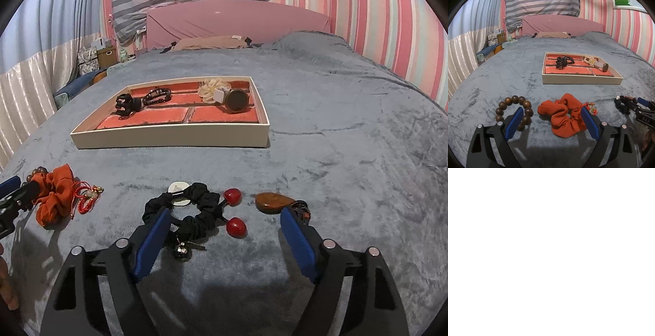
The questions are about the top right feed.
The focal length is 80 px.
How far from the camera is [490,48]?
1.154 metres

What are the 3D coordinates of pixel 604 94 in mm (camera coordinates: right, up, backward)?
(164, -32, -208)

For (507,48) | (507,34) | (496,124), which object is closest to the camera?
(496,124)

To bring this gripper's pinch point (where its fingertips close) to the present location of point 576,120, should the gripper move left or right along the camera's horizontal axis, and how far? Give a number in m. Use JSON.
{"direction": "right", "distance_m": 0.044}

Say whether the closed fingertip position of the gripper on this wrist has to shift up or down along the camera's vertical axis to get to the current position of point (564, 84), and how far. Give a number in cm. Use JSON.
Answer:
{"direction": "up", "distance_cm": 3.4}

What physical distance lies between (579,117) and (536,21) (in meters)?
1.960

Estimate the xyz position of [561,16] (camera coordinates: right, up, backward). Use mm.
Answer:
(218, 1525, -1302)

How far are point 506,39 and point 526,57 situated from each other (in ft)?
6.195

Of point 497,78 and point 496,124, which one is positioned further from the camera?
point 497,78

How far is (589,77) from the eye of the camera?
23.0cm

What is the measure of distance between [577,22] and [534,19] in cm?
99.0

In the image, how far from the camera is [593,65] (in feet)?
1.211

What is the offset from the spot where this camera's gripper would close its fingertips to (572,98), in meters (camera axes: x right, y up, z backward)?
(0.043, 0.007, -0.029)

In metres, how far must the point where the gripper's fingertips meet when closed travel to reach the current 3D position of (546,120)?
0.048

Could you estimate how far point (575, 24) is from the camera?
4.527 ft

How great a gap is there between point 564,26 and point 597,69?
1.629 m

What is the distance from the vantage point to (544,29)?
146.1 cm

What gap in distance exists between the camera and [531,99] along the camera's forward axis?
0.647 ft

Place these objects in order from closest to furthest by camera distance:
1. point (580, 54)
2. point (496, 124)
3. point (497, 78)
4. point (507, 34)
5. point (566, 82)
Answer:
point (496, 124), point (566, 82), point (497, 78), point (580, 54), point (507, 34)

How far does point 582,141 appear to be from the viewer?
0.115 meters

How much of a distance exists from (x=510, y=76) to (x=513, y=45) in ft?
2.348

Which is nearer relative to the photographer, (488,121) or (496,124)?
(496,124)

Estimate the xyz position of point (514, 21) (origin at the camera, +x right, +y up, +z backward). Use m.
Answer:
(-0.894, 1.517, -1.279)

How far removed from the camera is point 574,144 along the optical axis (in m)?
0.112

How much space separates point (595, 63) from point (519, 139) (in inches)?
16.65

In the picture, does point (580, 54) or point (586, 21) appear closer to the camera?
point (580, 54)

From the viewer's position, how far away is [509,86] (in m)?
0.232
